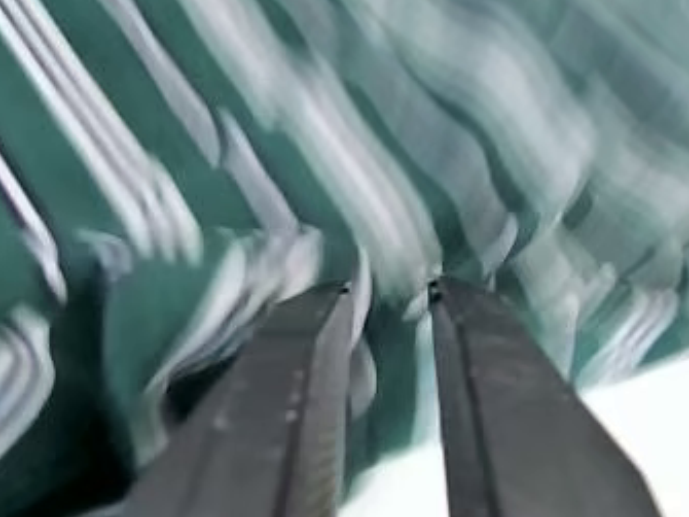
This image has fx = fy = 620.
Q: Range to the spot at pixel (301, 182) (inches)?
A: Close to 5.7 inches.
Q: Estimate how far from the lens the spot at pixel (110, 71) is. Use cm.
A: About 15.4 centimetres from the camera.
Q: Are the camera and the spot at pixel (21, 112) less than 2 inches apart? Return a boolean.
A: False
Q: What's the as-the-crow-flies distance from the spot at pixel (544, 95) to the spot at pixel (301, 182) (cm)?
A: Estimated: 7.0 centimetres.
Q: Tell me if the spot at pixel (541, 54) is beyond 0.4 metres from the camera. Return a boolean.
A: False
